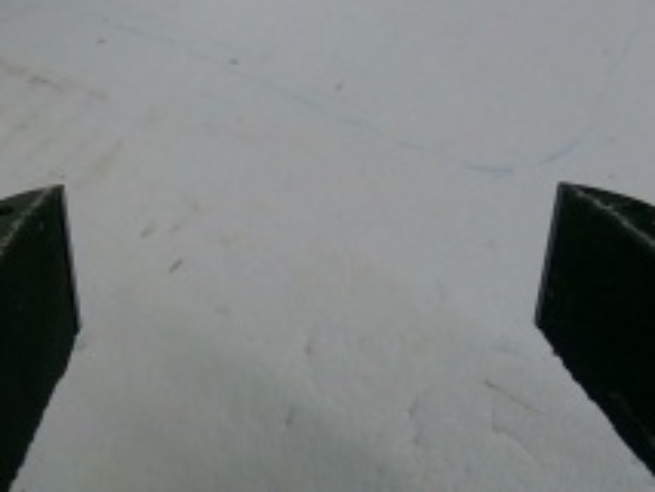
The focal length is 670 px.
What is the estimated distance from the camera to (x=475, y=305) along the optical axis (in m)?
0.17

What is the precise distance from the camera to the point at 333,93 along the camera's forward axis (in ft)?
0.73

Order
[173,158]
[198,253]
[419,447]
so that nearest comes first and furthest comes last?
[419,447]
[198,253]
[173,158]

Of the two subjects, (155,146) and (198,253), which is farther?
(155,146)

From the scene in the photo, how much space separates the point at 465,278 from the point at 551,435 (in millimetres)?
44

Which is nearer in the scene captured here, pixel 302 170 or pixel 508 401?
pixel 508 401

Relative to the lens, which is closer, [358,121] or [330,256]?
[330,256]

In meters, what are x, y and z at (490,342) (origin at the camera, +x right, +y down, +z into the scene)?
(0.039, 0.024, 0.168)

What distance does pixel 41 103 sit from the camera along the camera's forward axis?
20.9 centimetres

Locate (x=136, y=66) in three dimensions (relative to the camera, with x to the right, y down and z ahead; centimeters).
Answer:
(-6.5, -6.1, 22.4)

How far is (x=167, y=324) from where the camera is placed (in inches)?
6.42

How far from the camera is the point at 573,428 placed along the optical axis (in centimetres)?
15.7

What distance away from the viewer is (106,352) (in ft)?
0.52

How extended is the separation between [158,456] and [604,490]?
9.7 centimetres

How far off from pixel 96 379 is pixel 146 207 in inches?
2.12

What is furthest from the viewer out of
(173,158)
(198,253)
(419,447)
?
(173,158)

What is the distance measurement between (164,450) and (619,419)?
0.303ft

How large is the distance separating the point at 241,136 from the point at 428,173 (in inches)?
2.27

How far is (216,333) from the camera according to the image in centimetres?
16.3

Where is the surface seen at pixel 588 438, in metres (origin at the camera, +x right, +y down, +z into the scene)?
(0.058, 0.043, 0.156)

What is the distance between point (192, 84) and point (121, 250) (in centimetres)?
7.1

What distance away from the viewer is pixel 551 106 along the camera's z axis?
227 millimetres

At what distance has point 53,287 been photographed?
98 mm
